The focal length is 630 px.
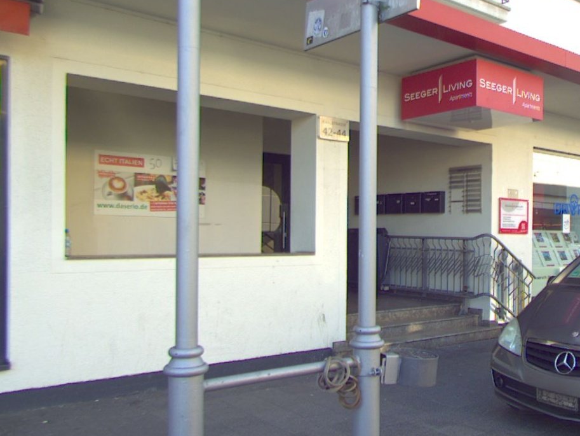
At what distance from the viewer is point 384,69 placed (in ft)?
9.24

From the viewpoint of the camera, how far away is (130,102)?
26.5 ft

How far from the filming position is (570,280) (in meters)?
5.08

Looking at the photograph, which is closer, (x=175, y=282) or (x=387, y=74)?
(x=387, y=74)

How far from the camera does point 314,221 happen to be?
708 centimetres

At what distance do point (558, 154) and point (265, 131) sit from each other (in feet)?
17.5

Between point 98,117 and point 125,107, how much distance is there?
13.5 inches

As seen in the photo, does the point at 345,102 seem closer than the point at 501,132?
Yes

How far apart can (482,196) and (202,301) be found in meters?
4.41

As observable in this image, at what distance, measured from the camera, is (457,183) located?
9.22 meters

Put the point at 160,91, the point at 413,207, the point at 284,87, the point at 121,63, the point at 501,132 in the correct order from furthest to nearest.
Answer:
the point at 413,207
the point at 501,132
the point at 284,87
the point at 160,91
the point at 121,63

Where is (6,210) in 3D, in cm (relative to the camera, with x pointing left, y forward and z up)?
(222, 552, 5)

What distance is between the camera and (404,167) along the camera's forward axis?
405 inches

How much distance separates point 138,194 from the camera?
8107 mm

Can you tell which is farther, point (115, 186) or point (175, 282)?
point (115, 186)

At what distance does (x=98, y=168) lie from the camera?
787cm

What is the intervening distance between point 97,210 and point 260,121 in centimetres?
246

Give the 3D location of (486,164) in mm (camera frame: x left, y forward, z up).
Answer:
(-2820, 8775, 750)

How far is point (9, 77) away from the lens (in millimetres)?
5488

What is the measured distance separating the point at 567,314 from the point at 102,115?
5.74 meters

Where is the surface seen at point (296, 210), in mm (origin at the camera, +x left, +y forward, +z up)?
(-100, 7359, 86)

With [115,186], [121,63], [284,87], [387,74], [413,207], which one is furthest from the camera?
[413,207]

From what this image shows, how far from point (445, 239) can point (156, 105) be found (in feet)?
14.5
